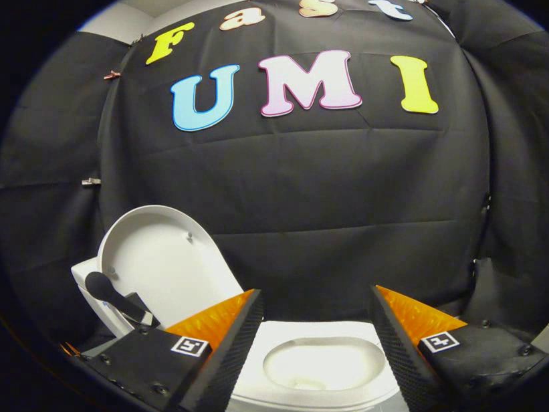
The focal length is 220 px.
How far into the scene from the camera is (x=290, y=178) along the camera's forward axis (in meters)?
0.732

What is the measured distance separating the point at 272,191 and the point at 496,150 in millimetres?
928

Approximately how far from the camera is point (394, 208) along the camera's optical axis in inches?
26.67

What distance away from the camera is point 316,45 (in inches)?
24.68

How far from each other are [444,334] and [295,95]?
0.807 m

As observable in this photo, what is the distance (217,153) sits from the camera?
0.767m

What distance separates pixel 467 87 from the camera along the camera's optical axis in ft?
1.664

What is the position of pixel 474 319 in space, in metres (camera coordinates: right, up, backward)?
(0.866, -0.617, -0.537)

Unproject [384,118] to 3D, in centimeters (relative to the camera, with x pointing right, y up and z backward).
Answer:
(36.8, 35.5, -63.2)

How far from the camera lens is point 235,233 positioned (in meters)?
0.800

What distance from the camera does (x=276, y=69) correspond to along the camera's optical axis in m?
0.676

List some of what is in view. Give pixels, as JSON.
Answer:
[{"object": "white lid", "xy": [169, 267]}]

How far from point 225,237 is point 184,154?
1.311ft

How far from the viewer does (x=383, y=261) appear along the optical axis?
714mm

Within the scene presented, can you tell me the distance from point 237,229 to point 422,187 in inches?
27.38

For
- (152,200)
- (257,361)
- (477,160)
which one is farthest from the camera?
(152,200)

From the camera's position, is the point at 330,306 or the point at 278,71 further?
the point at 330,306
